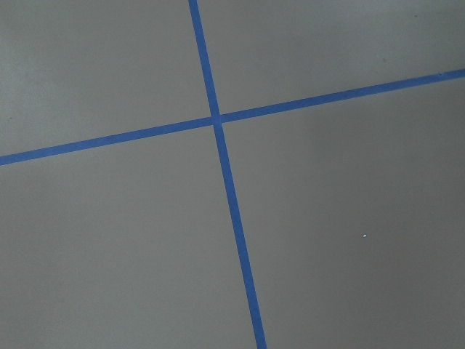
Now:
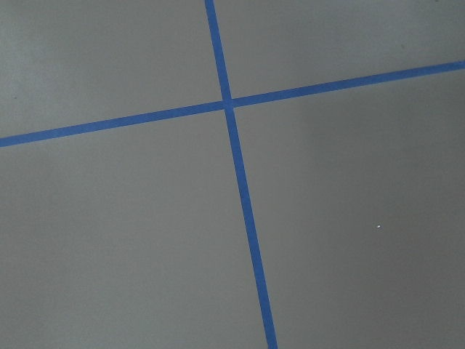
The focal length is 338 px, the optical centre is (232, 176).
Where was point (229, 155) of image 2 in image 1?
[219, 169]
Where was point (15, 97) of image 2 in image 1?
[10, 117]
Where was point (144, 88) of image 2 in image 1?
[135, 106]
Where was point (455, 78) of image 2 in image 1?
[436, 90]
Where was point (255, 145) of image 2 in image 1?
[243, 159]
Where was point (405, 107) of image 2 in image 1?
[388, 119]
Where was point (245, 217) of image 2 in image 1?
[235, 229]
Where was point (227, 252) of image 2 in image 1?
[218, 264]
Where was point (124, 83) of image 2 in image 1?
[116, 102]
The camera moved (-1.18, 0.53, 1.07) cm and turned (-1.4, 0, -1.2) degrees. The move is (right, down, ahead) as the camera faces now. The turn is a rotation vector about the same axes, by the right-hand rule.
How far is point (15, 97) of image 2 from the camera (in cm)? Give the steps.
Match in image 1: (10, 117)
Lens distortion: small
Corrected for the turn = (10, 117) rotated by (1.4, 0, 1.2) degrees = (10, 104)
Parallax in y = 104 - 97 = 7 px, too small to triangulate
Estimated depth ≈ 37.1 cm
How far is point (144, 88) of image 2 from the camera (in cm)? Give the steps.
Match in image 1: (135, 106)
Lens distortion: small
Corrected for the turn = (135, 106) rotated by (1.4, 0, 1.2) degrees = (136, 95)
Parallax in x = 136 - 144 = -8 px, too small to triangulate
Estimated depth ≈ 37.3 cm
